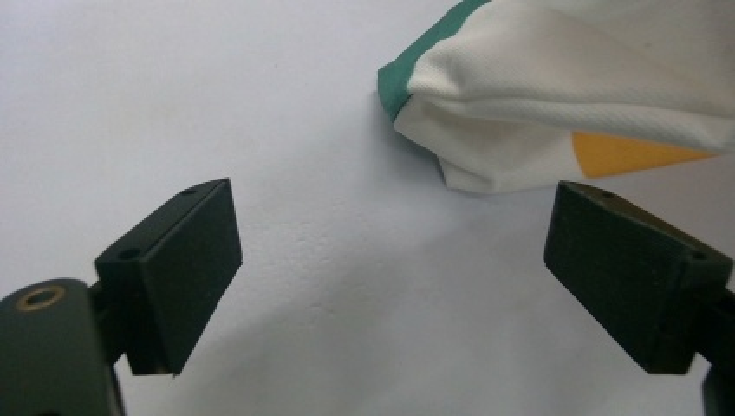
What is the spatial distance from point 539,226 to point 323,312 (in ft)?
0.31

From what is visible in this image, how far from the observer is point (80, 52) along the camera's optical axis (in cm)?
19.5

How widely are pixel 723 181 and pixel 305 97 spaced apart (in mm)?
199

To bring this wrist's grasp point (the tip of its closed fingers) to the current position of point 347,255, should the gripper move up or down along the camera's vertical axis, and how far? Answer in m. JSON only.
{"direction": "down", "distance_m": 0.023}

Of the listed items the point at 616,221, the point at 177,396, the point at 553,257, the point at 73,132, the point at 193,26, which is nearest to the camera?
the point at 616,221

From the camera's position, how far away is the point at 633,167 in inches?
5.95

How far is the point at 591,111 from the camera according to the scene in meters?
0.10

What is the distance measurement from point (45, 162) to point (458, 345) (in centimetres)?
18.7

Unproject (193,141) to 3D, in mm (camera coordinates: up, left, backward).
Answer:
(30, 79, -170)

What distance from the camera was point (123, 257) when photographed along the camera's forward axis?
6.6 centimetres

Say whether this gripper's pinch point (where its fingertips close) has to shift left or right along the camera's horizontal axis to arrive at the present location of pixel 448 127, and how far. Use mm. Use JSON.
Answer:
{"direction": "right", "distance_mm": 25}

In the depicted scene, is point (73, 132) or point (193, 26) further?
point (193, 26)

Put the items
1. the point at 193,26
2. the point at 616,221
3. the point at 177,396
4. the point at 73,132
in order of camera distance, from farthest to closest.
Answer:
the point at 193,26 > the point at 73,132 > the point at 177,396 > the point at 616,221

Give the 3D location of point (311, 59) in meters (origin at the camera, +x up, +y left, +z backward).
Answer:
(0.079, 0.030, -0.199)

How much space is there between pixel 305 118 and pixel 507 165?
0.09 metres

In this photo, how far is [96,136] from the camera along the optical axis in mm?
169

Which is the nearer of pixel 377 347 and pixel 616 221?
pixel 616 221

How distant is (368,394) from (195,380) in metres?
0.06

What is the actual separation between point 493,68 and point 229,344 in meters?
0.12

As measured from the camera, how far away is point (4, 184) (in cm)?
15.6

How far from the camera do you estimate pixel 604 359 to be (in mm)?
132

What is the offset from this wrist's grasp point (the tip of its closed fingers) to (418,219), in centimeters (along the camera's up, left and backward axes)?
(-0.9, -1.6, -4.8)

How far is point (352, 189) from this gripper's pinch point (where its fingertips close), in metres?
0.05

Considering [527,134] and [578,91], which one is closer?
[578,91]

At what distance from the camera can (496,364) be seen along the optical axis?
0.13 metres

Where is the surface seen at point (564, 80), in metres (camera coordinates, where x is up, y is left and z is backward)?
(0.036, -0.055, -0.105)

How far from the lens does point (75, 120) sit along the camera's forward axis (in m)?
0.17
